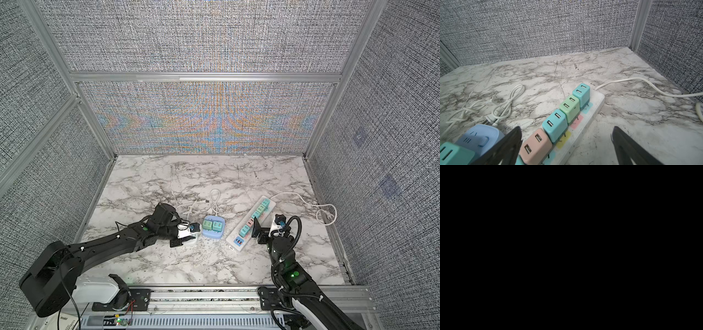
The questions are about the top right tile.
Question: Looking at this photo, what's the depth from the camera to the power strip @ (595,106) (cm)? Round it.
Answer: 23 cm

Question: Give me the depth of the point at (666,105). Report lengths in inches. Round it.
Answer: 9 in

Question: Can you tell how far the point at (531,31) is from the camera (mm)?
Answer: 545 mm

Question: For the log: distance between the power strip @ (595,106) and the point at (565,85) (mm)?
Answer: 151 mm

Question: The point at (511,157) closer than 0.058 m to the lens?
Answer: no

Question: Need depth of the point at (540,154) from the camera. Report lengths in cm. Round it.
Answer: 14 cm

